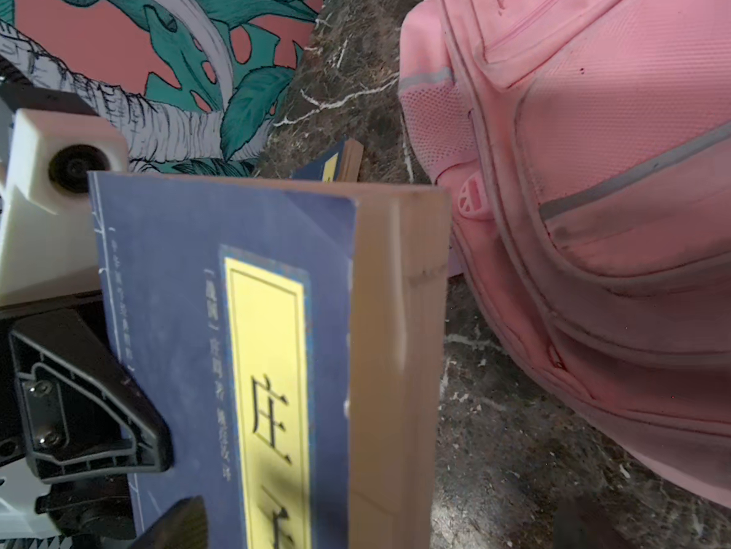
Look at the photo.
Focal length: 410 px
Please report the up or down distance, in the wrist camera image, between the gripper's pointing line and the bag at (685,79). 8.1cm up.
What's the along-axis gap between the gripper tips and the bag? 13.5cm.
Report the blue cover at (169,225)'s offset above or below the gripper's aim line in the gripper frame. 5.0cm up.
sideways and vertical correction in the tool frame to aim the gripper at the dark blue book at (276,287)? 1.9cm left, 5.0cm up.
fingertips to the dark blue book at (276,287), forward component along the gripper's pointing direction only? 1.2cm.
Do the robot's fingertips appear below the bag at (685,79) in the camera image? Yes.
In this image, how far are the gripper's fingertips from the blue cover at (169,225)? 8.7cm.
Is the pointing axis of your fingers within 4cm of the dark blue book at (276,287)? No.
